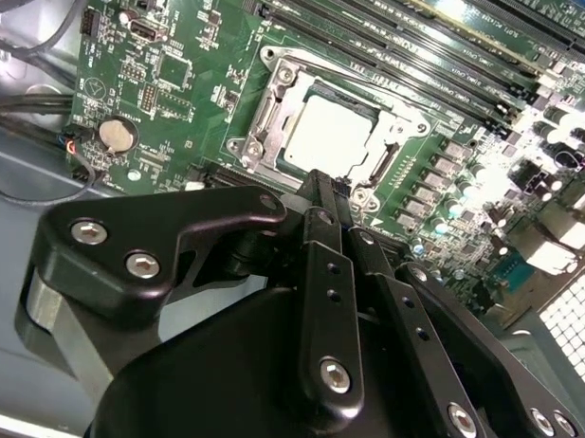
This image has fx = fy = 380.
Between the thin shiny cpu cover seen at <279, 69> and point <127, 192>, the one more in the foreground is the thin shiny cpu cover seen at <279, 69>.
The estimated depth of point <404, 153> from the camera is 22.1 cm.
Between point <266, 241> and point <155, 238>, the one closer to the camera is point <155, 238>.
